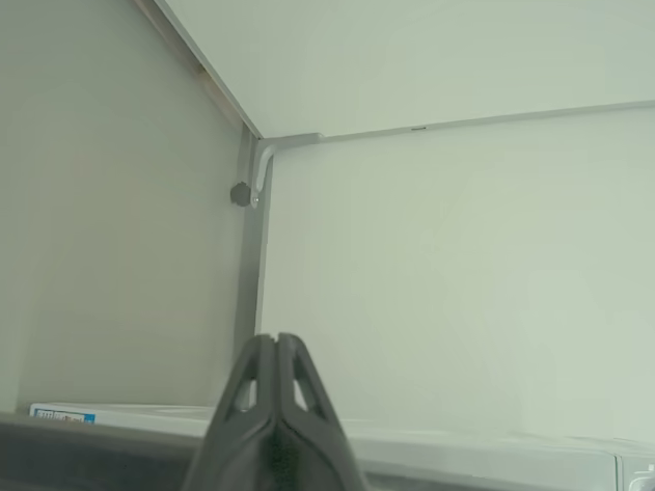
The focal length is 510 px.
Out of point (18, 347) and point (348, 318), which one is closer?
point (18, 347)

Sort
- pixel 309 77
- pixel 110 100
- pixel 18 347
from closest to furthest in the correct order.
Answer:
pixel 18 347 < pixel 110 100 < pixel 309 77

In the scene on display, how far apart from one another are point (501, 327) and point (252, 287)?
609mm

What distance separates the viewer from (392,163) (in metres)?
1.302

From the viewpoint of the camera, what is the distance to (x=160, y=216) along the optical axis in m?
1.008

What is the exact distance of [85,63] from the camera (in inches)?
32.29

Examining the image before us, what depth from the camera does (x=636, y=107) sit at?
116.9cm

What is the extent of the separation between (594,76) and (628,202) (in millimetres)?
270

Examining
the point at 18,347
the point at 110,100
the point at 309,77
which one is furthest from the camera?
the point at 309,77

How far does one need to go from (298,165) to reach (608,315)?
79.8cm

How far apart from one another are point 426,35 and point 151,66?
1.789 ft

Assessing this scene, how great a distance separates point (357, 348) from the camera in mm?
1180

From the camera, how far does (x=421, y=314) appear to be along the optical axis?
116.6 centimetres

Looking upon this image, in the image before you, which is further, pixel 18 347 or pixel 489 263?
pixel 489 263

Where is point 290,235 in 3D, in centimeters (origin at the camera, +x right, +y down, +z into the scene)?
(-9.9, -2.6, 132.1)

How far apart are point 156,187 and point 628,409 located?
39.98 inches

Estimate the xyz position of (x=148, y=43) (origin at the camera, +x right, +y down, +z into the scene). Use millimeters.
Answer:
(-361, -410, 1007)

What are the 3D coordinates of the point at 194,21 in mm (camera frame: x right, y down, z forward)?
(-265, -447, 1004)

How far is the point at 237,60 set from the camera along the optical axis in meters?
1.106

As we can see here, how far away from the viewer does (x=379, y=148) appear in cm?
132.5

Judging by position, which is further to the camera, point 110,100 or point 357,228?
point 357,228

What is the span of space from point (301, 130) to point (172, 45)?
15.33 inches

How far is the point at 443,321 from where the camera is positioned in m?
1.149
